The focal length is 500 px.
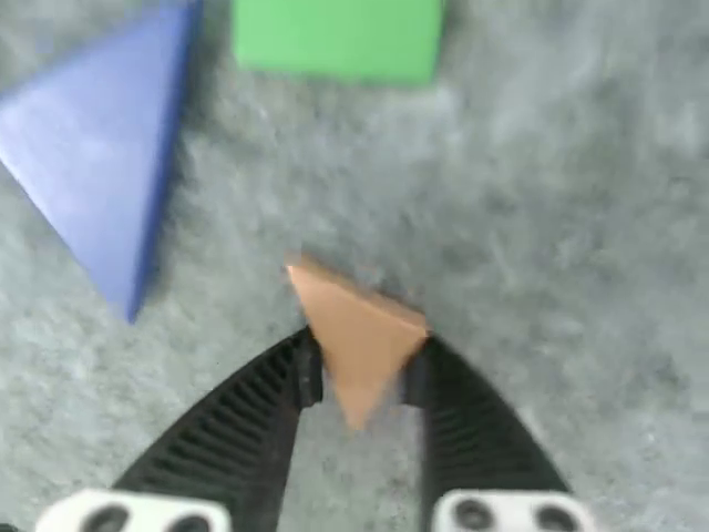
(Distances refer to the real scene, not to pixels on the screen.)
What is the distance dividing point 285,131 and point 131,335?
0.210ft

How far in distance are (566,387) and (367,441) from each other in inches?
2.15

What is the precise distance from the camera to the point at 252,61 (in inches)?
3.76

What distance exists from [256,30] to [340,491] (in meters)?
0.122

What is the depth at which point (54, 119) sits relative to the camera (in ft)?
0.330

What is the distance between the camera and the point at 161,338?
0.409 ft

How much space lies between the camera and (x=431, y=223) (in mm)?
112

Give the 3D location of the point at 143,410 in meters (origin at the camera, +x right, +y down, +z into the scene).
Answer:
(-0.054, 0.040, 0.134)

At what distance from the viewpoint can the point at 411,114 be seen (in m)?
0.103

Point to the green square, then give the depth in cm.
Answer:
(337,39), 9.3 cm

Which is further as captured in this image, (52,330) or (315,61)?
(52,330)

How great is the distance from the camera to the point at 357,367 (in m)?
0.122

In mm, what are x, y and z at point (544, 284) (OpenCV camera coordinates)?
(46, 6, 119)

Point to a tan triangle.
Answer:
(358, 326)

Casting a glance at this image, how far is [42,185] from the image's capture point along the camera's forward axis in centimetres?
10.6

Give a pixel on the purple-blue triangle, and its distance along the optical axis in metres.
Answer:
[106,201], 0.107 metres

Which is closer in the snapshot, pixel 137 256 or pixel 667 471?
pixel 137 256

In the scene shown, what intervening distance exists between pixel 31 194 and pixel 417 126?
82mm

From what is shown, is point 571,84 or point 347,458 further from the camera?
point 347,458

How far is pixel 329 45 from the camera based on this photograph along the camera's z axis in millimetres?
94
